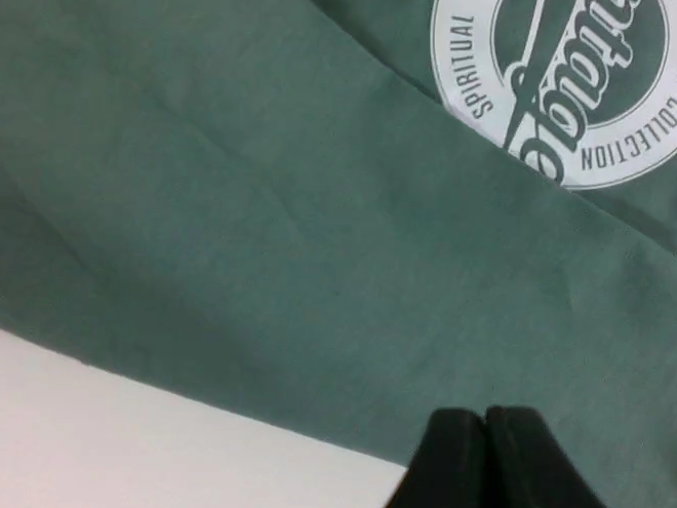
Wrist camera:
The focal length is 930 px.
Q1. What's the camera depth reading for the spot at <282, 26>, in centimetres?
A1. Approx. 25.1cm.

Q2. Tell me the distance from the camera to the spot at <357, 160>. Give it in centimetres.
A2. Approx. 25.6cm.

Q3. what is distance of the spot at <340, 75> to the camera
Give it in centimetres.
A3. Approx. 25.4cm.

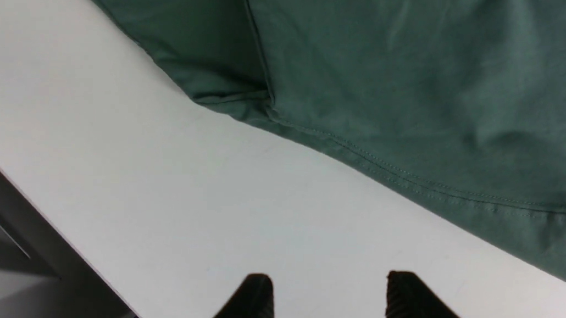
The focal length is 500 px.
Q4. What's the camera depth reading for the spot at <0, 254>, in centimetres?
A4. Approx. 44.3cm.

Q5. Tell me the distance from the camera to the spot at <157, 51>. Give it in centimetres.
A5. Approx. 26.6cm.

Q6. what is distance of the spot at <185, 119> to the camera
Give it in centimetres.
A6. Approx. 27.1cm.

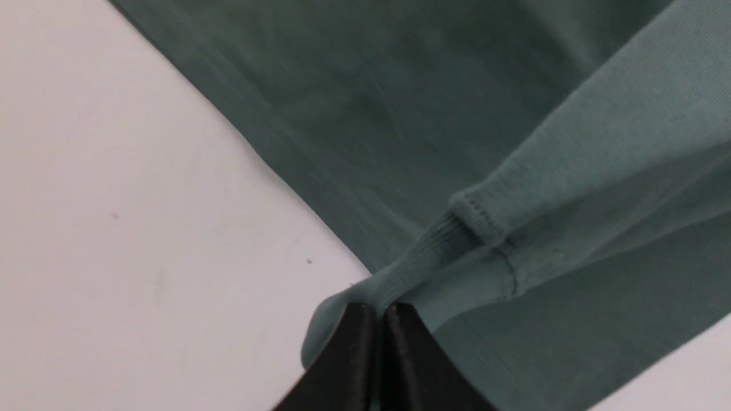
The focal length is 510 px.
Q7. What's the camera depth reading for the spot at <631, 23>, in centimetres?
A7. Approx. 22.3cm.

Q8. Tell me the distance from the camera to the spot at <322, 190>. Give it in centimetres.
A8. Approx. 28.0cm.

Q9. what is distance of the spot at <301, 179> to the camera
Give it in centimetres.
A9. Approx. 28.2cm.

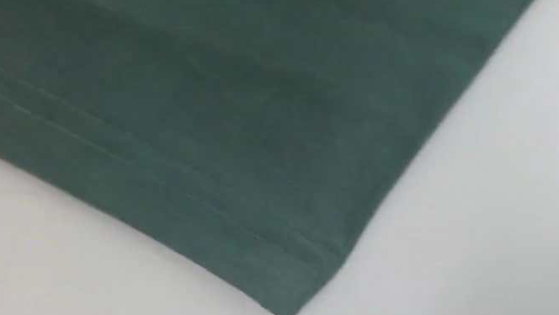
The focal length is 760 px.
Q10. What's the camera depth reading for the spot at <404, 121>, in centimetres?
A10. Approx. 16.3cm.

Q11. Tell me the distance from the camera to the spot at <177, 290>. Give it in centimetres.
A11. Approx. 19.4cm.

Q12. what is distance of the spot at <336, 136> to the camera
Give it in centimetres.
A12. Approx. 16.7cm.

